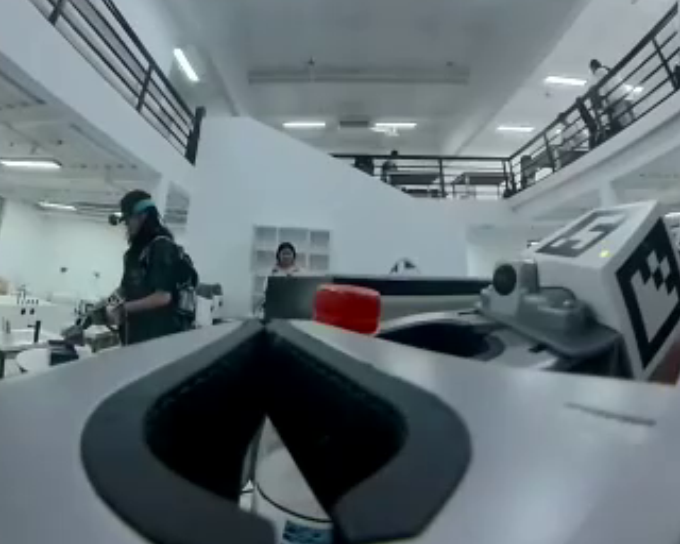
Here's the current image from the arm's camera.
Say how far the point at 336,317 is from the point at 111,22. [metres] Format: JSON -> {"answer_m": 3.936}
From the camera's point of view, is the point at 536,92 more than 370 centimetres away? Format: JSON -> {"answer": true}
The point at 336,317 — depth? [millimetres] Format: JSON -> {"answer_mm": 149}
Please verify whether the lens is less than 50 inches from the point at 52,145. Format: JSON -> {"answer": false}
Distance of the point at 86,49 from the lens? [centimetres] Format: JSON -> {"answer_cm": 185.2}
